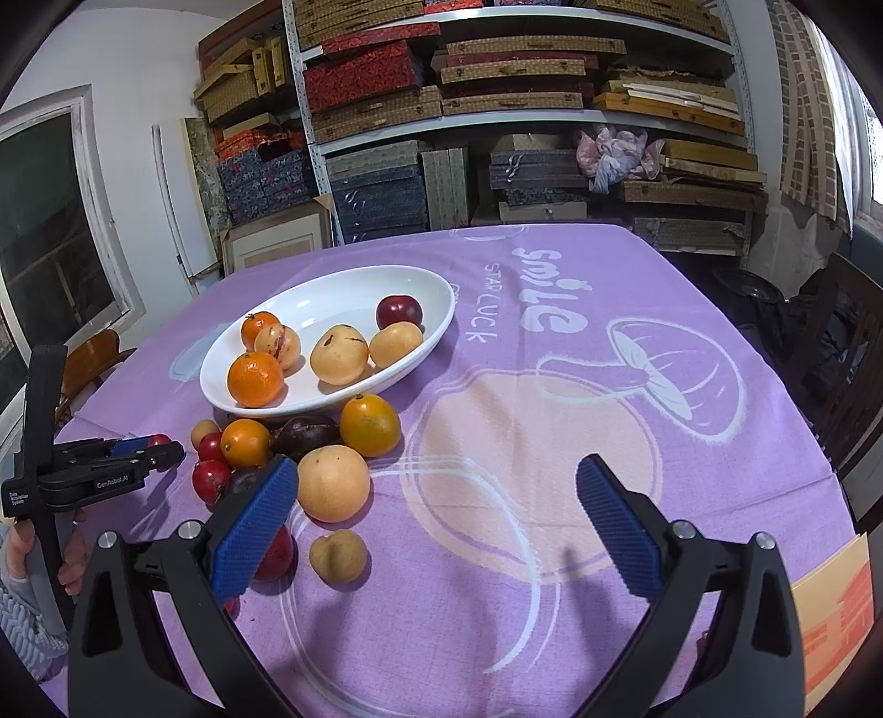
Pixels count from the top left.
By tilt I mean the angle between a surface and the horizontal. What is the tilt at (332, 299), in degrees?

29°

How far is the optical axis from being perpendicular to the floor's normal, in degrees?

35°

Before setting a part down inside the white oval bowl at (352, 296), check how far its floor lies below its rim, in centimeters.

3 centimetres

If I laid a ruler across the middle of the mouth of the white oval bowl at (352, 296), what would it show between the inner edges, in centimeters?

25 centimetres

